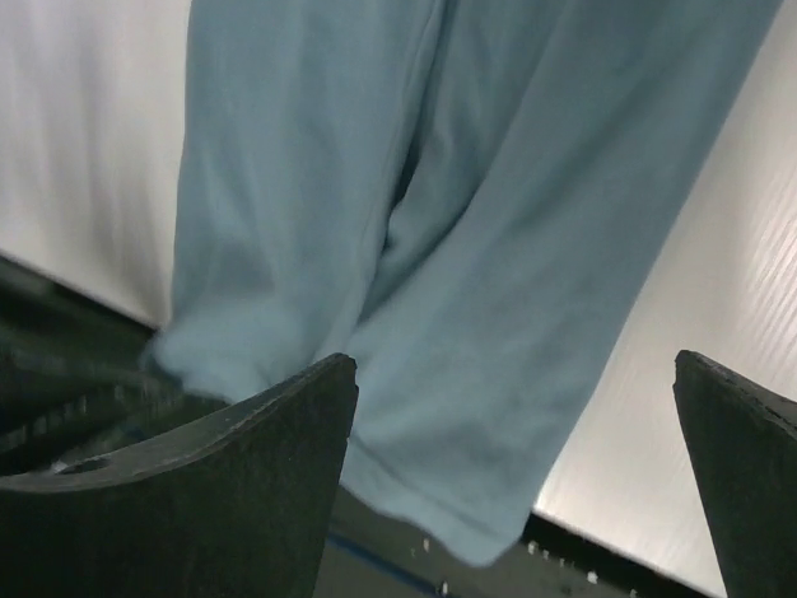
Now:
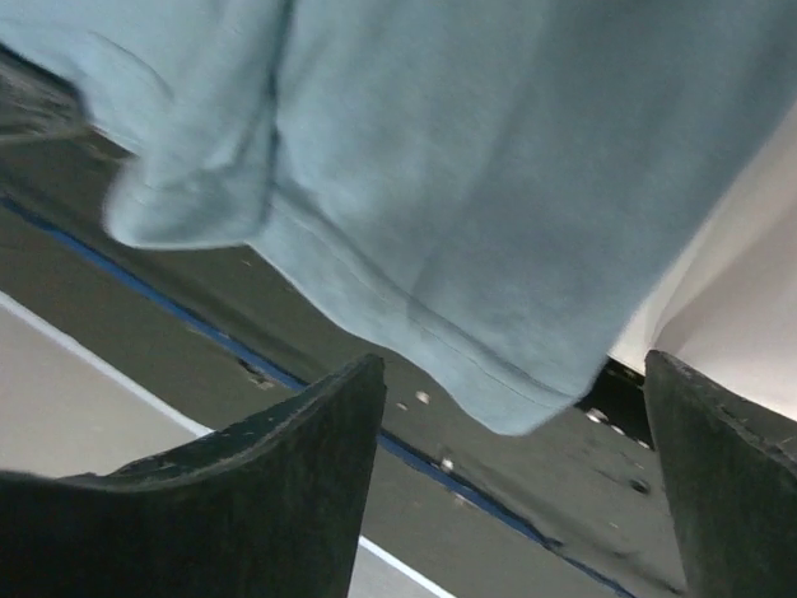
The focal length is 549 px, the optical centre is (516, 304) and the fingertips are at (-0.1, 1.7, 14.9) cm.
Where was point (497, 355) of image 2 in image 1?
[467, 517]
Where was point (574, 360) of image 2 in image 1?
[511, 517]
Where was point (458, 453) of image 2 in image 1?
[453, 582]
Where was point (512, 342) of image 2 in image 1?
[475, 510]
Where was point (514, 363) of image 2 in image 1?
[478, 520]
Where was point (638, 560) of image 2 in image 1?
out of view
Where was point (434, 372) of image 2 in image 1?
[433, 530]
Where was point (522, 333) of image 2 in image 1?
[481, 504]
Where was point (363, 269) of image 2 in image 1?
[387, 473]
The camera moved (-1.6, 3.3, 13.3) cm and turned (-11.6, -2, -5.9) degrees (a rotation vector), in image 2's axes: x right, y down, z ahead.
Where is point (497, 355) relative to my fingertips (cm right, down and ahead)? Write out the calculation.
Same point in image 1: (467, 517)
Lens distortion: small, but the point shifts too little to triangulate reliably
Depth ≈ 15.2 cm
Right of the camera = (x - centre x) × depth / focal length = (497 - 516) × 15.2 / 549 = -0.5 cm
Down from the camera = (y - centre y) × depth / focal length = (355 - 304) × 15.2 / 549 = 1.4 cm
From the fingertips = (right, down, depth) - fingertips = (-0.5, 1.4, 15.2) - (-0.1, 1.7, 14.9) = (-0.4, -0.3, 0.3) cm
Between the fingers? yes
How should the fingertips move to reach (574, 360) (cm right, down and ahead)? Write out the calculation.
Same point in image 1: (511, 517)
Lens distortion: small
With the camera's turn undone = (511, 517) rotated by (11.6, 2, 5.9) degrees = (515, 396)
Parallax in x = 515 - 574 = -59 px
Pixels from centre = 515 - 516 = -1 px
Depth = (focal length × move right - pixels from centre × move ahead) / parallax = (549 × (-1.6) - (-1) × 13.3) / (-59) = (-878.4 - (-13.3)) / (-59) = -865.1 / (-59) = 14.7 cm
Right of the camera = (x - centre x) × depth / focal length = (574 - 516) × 14.7 / 549 = 1.6 cm
Down from the camera = (y - centre y) × depth / focal length = (360 - 304) × 14.7 / 549 = 1.5 cm
From the fingertips = (right, down, depth) - fingertips = (1.6, 1.5, 14.7) - (-0.1, 1.7, 14.9) = (1.7, -0.2, -0.2) cm
Between the fingers? yes
